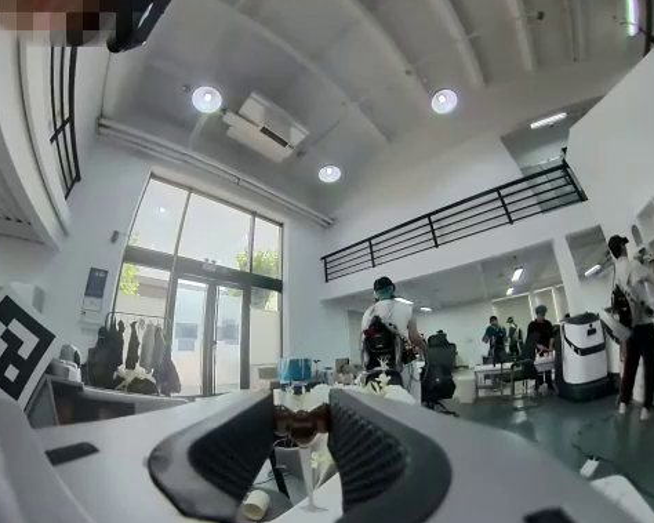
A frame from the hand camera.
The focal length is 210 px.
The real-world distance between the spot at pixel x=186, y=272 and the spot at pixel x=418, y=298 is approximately 5.80 metres.
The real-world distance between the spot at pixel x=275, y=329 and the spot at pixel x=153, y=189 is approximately 4.04 metres.
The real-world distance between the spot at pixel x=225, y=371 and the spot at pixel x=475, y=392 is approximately 4.52 metres.
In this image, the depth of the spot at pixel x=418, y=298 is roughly 5.72 metres.
